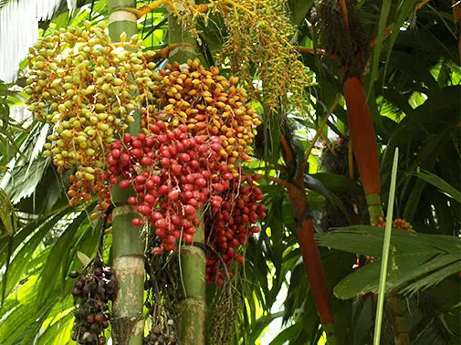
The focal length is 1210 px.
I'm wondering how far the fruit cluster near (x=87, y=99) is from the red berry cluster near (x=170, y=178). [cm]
21
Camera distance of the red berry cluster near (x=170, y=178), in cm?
218
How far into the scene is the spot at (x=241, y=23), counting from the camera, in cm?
240
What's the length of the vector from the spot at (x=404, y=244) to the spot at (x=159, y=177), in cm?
62
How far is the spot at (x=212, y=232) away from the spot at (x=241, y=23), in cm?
43
